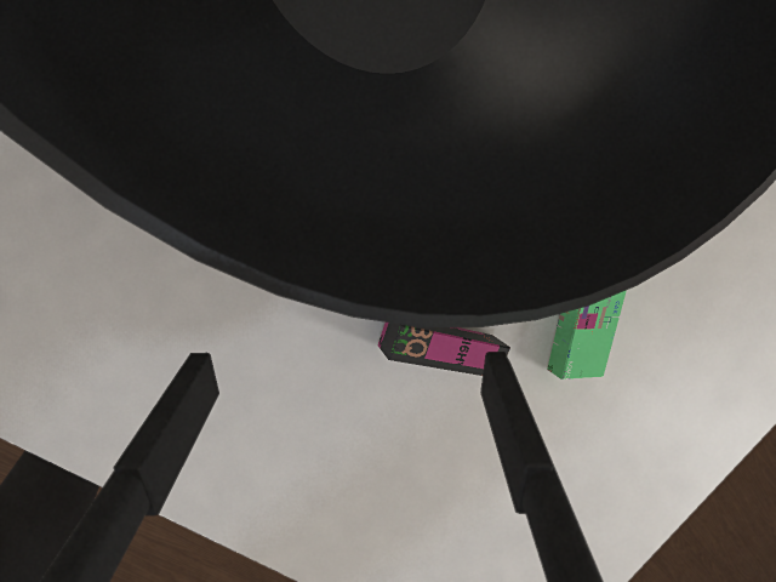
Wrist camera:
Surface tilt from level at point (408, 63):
0 degrees
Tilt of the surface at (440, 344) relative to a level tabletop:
0 degrees
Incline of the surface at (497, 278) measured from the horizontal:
84 degrees
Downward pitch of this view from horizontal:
64 degrees
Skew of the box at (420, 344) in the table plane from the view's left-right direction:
19 degrees
